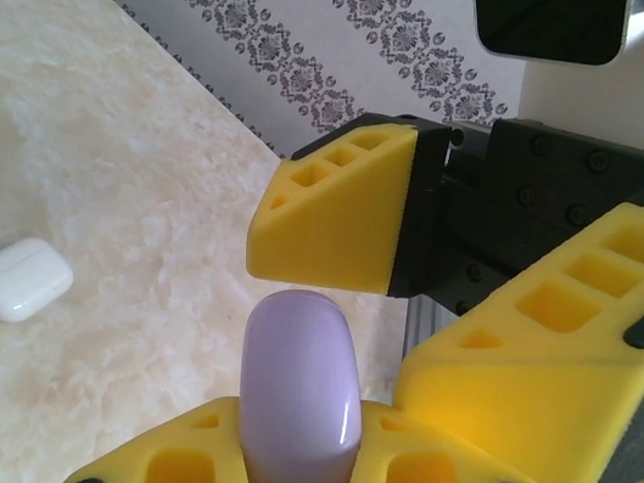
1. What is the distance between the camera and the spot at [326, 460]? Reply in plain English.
The spot at [326, 460] sits 6.8 cm from the camera.
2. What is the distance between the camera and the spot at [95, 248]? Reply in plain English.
The spot at [95, 248] sits 36.0 cm from the camera.
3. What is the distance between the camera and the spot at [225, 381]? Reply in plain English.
The spot at [225, 381] sits 37.4 cm from the camera.
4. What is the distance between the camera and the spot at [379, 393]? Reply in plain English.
The spot at [379, 393] sits 50.1 cm from the camera.
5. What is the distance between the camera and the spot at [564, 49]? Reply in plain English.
The spot at [564, 49] sits 12.3 cm from the camera.
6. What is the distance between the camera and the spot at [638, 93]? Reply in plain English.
The spot at [638, 93] sits 12.9 cm from the camera.
